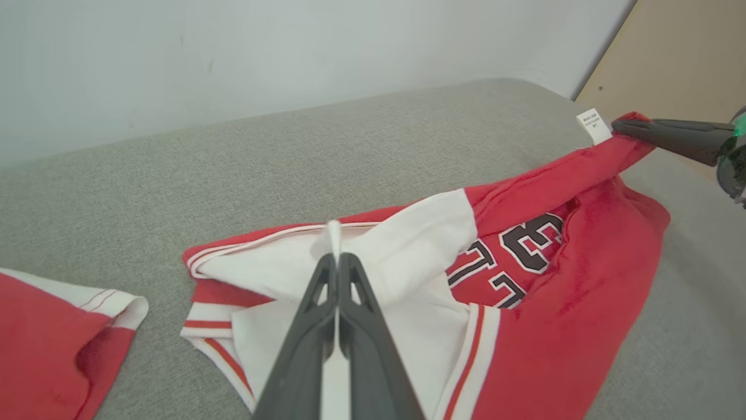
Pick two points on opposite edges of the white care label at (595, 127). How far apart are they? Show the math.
Real size ≈ 3.1 cm
Edges: (584, 112), (604, 140)
Apparent size = sqrt((604 - 584)^2 + (140 - 112)^2) = 34 px
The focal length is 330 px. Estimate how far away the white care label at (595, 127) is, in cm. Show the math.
Distance = focal length * real size / apparent size = 330 * 3.1 / 34 = 30.1 cm
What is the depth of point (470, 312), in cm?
19.0
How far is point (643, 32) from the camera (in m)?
0.944
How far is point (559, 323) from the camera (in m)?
0.199
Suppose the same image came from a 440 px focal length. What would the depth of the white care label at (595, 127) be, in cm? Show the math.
Distance = focal length * real size / apparent size = 440 * 3.1 / 34 = 40.1 cm
